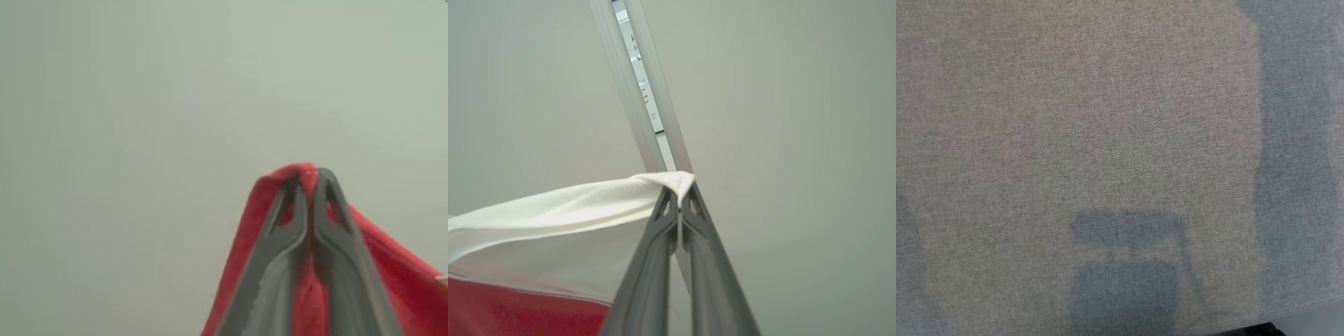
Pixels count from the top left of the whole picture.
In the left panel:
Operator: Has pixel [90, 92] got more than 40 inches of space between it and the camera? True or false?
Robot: False
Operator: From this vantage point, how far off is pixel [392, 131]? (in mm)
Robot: 451
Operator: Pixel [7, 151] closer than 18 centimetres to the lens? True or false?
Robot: False
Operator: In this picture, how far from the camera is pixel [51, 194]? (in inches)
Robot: 16.2
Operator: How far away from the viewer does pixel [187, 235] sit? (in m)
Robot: 0.418
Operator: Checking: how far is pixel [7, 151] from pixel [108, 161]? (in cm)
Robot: 9.7
